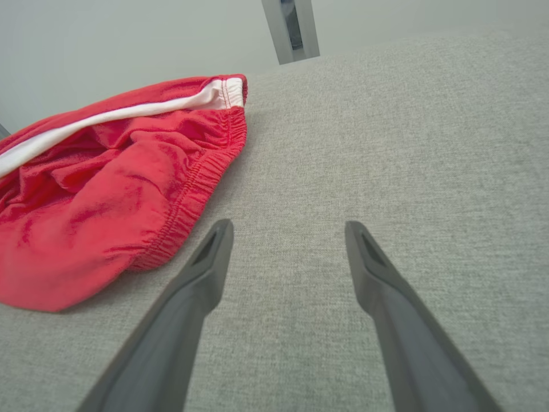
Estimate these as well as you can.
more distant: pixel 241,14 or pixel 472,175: pixel 241,14
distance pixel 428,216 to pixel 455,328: 5.4 centimetres
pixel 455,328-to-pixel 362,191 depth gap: 5.4 centimetres
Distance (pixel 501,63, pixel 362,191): 17.6 centimetres
